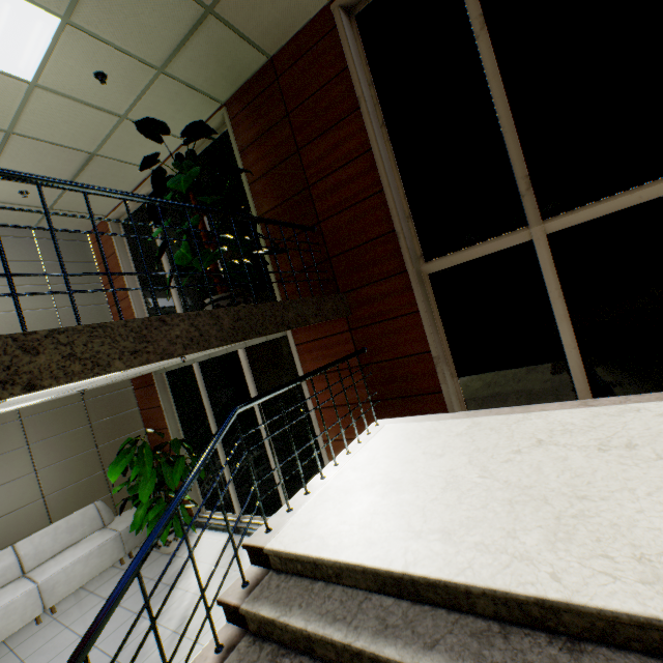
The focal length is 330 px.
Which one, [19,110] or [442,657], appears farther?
[19,110]

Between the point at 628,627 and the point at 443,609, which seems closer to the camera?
the point at 628,627

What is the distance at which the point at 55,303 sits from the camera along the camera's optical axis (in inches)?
271

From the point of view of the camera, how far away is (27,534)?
5.78 m

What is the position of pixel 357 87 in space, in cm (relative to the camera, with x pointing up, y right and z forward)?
(285, 31, 387)

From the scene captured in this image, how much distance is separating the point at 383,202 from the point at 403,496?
124 inches

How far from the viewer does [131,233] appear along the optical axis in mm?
7113

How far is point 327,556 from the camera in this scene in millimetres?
2039

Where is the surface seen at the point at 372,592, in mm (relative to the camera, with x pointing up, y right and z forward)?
(-1496, 235, 1903)

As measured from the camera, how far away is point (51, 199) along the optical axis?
19.9ft

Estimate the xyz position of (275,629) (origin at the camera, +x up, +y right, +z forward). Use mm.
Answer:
(-1764, -334, 1963)

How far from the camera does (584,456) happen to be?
90.7 inches

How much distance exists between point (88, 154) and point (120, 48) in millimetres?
2102

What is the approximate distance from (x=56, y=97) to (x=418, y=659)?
6.34 metres

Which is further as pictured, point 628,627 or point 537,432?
point 537,432

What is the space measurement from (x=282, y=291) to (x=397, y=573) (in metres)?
3.87

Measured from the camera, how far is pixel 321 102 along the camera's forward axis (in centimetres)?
416

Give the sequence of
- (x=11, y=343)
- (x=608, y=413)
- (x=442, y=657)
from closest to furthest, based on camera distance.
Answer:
(x=442, y=657), (x=11, y=343), (x=608, y=413)

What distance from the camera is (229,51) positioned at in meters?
4.15

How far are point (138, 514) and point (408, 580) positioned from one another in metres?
5.82

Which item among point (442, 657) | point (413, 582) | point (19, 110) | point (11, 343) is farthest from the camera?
point (19, 110)

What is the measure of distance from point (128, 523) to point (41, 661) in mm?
2146

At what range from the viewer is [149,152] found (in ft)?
18.3
